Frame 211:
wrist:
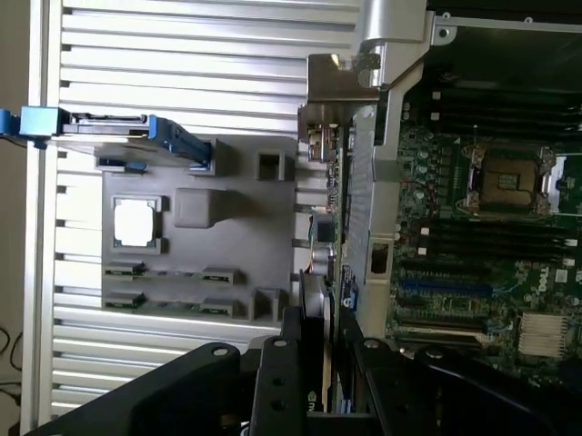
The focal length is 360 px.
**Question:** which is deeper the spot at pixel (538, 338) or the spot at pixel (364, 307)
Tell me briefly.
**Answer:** The spot at pixel (538, 338) lies farther out.

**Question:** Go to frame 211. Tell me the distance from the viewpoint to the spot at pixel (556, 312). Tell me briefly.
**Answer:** That's 14.8 in.

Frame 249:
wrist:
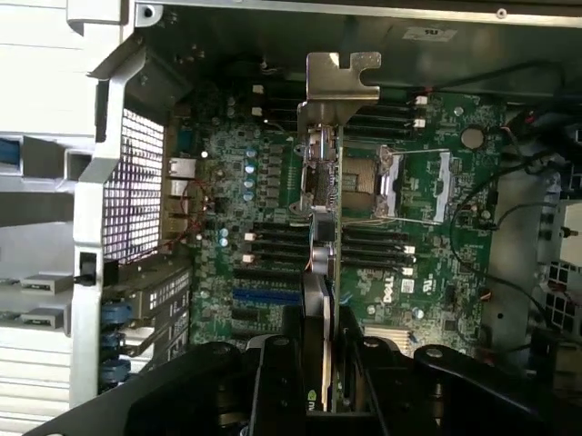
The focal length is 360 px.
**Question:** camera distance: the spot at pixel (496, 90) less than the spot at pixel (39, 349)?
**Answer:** Yes

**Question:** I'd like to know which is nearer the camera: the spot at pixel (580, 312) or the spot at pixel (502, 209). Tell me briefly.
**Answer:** I'd say the spot at pixel (580, 312).

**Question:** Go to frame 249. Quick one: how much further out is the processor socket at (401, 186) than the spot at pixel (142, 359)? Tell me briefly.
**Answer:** Roughly 3.0 in.

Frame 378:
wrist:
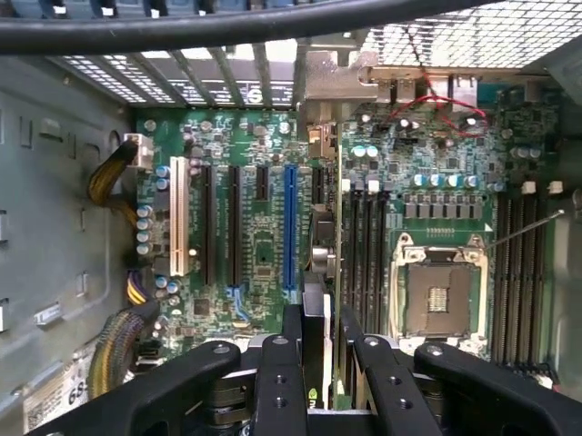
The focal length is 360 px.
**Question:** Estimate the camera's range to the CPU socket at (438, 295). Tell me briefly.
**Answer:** Depth: 10.8 in.

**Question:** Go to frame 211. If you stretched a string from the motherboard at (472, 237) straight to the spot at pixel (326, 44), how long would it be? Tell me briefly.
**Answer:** About 10.2 in apart.

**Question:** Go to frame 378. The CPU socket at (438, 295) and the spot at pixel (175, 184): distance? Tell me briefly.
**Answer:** Looks like 8.5 in.

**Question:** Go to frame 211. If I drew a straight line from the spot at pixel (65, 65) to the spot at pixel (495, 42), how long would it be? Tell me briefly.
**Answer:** About 17.3 in.

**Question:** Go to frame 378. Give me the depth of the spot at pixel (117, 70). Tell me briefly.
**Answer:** Close to 7.4 in.

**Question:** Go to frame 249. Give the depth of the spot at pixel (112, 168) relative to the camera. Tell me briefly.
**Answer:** Estimated at 8.2 in.

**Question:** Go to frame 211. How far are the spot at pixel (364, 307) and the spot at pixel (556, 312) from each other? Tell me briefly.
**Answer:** Straight line: 10.9 in.

